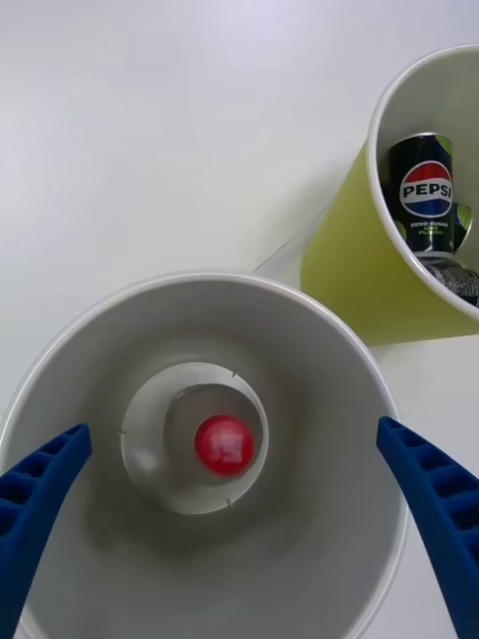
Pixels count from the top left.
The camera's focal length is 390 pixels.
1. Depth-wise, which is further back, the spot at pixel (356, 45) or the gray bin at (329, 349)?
The spot at pixel (356, 45)
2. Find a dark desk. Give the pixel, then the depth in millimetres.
There isn't a dark desk in this view.
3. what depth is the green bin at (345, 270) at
About 317 mm
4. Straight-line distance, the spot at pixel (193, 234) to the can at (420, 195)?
About 232 mm
